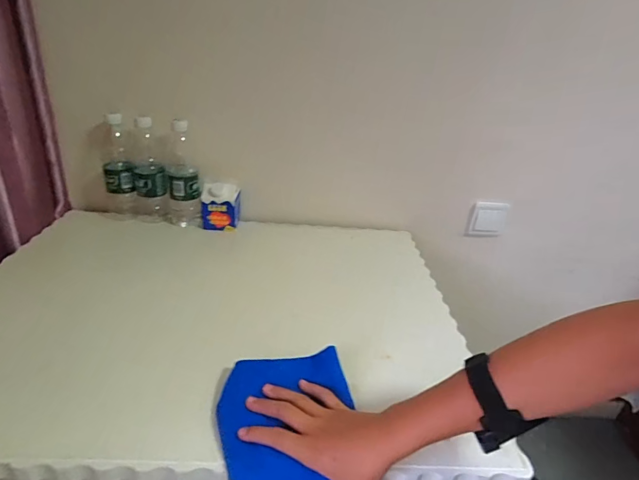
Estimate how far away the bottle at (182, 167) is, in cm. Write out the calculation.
Edges: (179, 118), (184, 227)
Actual span ≈ 23.3 cm
Span in the image = √((184 - 179)² + (227 - 118)²) = 109 px
Focal length ≈ 390 px
Depth = focal length × actual span / span in the image = 390 × 23.3 / 109 = 83.4 cm
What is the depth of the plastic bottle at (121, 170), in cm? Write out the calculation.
Edges: (111, 113), (122, 214)
Actual span ≈ 21.8 cm
Span in the image = √((122 - 111)² + (214 - 113)²) = 102 px
Depth = focal length × actual span / span in the image = 390 × 21.8 / 102 = 83.4 cm
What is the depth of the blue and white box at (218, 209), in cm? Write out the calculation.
Edges: (220, 182), (220, 230)
Actual span ≈ 10.7 cm
Span in the image = 230 - 182 = 48 px
Depth = focal length × actual span / span in the image = 390 × 10.7 / 48 = 86.9 cm
